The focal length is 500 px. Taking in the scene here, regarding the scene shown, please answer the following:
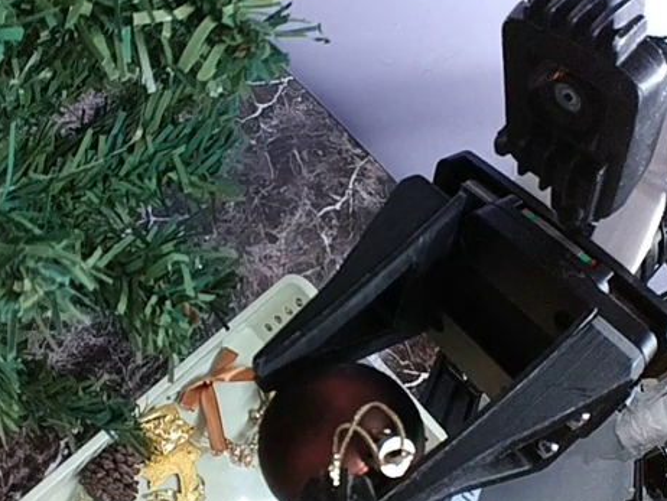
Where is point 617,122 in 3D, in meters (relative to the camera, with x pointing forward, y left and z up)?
(0.085, -0.056, 0.025)

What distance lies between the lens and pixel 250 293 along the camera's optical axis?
1.538 ft

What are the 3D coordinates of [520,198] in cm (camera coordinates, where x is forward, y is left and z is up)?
(15.6, -6.2, 1.7)

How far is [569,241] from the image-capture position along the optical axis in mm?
143

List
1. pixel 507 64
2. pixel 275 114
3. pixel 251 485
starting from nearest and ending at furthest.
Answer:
1. pixel 507 64
2. pixel 251 485
3. pixel 275 114

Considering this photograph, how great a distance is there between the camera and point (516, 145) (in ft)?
0.391

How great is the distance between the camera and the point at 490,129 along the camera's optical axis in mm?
725

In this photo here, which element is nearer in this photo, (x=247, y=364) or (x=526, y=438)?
(x=526, y=438)

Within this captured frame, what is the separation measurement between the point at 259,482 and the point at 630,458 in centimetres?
78.1

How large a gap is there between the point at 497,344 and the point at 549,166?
7.2cm

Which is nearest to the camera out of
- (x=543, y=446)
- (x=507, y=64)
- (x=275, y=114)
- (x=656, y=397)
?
(x=507, y=64)

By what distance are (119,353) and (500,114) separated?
0.618 metres

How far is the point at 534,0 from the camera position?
0.084 m

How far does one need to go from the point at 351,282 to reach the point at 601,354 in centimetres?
7.3

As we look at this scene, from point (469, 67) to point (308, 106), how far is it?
253 millimetres

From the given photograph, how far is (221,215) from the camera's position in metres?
0.499

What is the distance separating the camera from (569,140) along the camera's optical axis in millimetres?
101

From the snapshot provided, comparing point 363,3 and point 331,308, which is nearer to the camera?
point 331,308

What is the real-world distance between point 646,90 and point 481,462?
0.093 meters

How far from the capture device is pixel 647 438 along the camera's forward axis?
741 mm

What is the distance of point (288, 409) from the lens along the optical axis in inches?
5.11

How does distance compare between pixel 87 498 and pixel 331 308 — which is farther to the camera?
pixel 87 498

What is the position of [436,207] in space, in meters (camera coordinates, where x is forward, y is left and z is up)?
(0.153, -0.032, 0.013)
